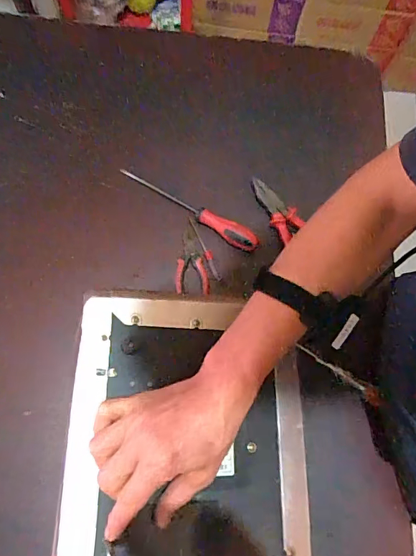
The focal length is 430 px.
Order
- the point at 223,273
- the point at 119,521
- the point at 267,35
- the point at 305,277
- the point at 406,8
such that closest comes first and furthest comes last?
1. the point at 119,521
2. the point at 305,277
3. the point at 223,273
4. the point at 406,8
5. the point at 267,35

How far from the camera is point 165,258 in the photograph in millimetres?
668

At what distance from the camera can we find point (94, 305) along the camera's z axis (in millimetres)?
440

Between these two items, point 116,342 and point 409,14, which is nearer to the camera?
point 116,342

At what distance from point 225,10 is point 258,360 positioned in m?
1.320

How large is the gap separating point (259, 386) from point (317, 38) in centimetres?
127.0

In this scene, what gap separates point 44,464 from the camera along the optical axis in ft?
1.942

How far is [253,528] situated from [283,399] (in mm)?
123

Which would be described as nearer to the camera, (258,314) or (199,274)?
(258,314)

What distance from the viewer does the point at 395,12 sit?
1277mm

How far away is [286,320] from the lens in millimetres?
395

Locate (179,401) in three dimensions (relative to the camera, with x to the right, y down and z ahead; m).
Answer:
(-0.025, 0.108, 0.387)

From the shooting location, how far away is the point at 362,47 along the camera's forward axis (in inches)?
52.26

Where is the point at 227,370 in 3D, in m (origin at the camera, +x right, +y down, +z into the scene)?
(0.018, 0.081, 0.393)

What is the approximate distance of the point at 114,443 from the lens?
1.259 ft

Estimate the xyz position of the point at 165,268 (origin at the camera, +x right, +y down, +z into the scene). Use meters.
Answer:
(-0.066, -0.016, 0.670)

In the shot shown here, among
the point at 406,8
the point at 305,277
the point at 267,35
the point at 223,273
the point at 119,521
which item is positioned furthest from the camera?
the point at 267,35

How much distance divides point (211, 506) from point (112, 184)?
433 mm

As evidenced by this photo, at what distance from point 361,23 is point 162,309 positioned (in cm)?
125.2

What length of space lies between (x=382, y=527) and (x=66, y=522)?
0.402 m

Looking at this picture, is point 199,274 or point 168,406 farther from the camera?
point 199,274

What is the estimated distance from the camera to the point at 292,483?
457 mm

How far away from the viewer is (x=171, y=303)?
1.528 feet
